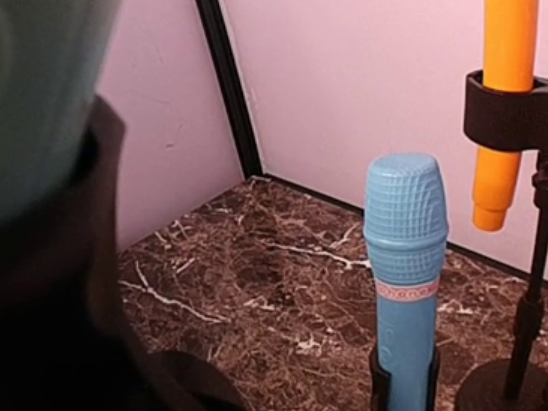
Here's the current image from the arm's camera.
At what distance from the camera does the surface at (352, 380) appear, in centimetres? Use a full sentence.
The surface at (352, 380) sits 53.2 centimetres from the camera.
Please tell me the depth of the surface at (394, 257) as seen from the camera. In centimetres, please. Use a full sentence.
From the lens, the surface at (394, 257) is about 25.4 centimetres away.
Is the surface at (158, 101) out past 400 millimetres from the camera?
yep
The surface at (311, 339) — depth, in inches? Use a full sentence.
In camera coordinates, the surface at (311, 339) has a depth of 23.6 inches.
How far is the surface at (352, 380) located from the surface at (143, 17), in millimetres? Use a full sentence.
The surface at (352, 380) and the surface at (143, 17) are 654 millimetres apart.
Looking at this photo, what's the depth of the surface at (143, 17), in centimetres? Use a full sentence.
Measured from the camera, the surface at (143, 17) is 81.1 centimetres away.
